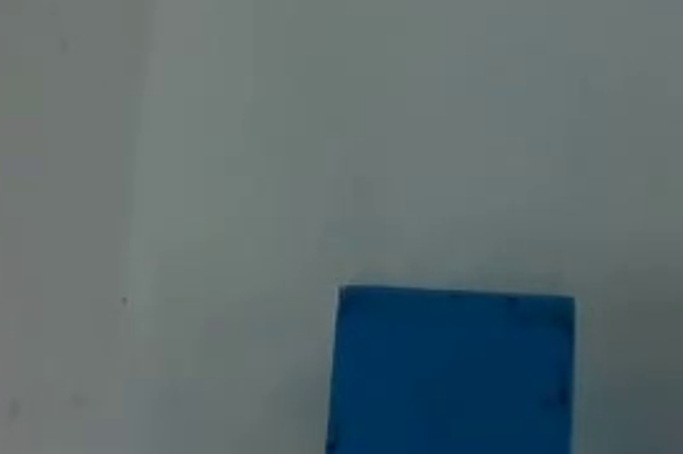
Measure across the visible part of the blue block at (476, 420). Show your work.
True size: about 5.1 cm
Endpoints: (327, 412), (574, 426)
Apparent size = sqrt((574 - 327)^2 + (426 - 412)^2) = 247 px
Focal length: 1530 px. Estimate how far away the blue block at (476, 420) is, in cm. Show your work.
Depth = focal length * true size / apparent size = 1530 * 5.1 / 247 = 31.6 cm
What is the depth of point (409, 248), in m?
0.376
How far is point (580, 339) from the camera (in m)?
0.367
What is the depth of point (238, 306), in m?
0.375
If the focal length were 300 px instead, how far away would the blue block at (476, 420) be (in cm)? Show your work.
Depth = focal length * true size / apparent size = 300 * 5.1 / 247 = 6.2 cm
